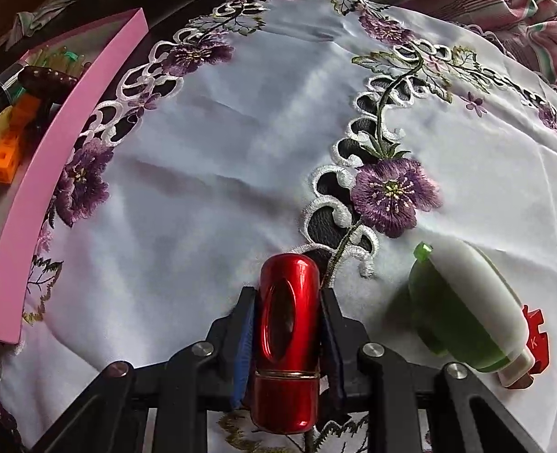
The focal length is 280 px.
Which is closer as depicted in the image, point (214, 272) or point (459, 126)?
point (214, 272)

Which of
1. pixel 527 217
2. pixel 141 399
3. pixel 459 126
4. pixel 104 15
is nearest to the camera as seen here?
pixel 141 399

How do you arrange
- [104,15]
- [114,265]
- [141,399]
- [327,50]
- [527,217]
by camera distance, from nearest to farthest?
[141,399]
[114,265]
[527,217]
[327,50]
[104,15]

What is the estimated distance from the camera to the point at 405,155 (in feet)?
0.53

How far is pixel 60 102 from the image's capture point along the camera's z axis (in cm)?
14.5

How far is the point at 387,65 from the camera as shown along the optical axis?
20.3cm

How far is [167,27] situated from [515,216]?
35.7cm

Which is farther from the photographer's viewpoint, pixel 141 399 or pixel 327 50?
pixel 327 50

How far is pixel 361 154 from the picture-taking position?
161 mm

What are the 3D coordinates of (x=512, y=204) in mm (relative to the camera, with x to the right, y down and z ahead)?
(169, -15, 152)

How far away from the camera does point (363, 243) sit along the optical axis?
138 millimetres

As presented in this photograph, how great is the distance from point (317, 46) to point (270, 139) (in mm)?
121

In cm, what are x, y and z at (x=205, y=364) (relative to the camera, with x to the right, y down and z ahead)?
(-2.2, 4.1, 7.4)

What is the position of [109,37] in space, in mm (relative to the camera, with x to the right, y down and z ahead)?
(-183, -199, 210)

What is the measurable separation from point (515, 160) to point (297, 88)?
18.9cm

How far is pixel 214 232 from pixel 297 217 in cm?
4.2

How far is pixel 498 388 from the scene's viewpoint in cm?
10.1

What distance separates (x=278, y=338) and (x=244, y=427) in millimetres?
47

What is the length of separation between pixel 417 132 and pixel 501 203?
0.261 ft

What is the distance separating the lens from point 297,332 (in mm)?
98

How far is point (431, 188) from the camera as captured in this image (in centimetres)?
15.4

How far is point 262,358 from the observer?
0.317 feet

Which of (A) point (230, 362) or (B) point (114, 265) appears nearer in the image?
(A) point (230, 362)
